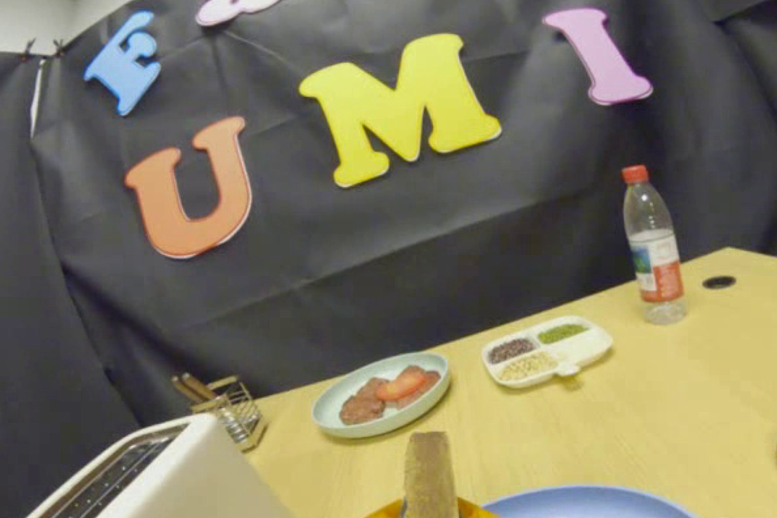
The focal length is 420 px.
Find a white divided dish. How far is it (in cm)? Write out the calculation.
Position in the image: (547, 349)
Endpoints: (488, 371), (608, 333)
Apparent span = √((608 − 488)² + (371 − 333)²) = 126 px
Physical span ≈ 17.1 cm
Depth = focal length × physical span / apparent span = 420 × 17.1 / 126 = 57.0 cm
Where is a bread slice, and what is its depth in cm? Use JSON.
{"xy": [429, 504], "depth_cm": 11.5}
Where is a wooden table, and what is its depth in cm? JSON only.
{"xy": [751, 360], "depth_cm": 36.2}
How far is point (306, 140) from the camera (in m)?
0.780
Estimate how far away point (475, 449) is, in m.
0.398
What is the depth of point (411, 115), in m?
0.776
